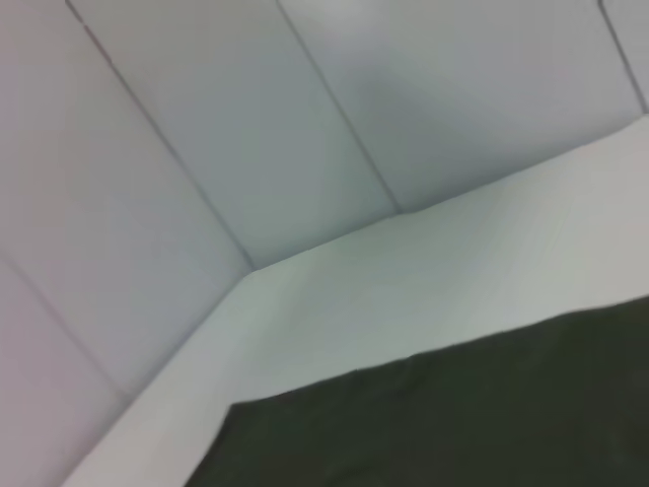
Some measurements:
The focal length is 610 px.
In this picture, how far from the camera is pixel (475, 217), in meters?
0.847 meters

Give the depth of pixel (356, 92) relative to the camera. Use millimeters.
942 millimeters

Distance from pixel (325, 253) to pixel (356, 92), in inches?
11.6 inches

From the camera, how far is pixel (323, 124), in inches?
39.3 inches

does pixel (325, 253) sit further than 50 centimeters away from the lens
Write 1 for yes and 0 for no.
1

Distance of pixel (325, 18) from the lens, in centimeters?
89.7 centimeters

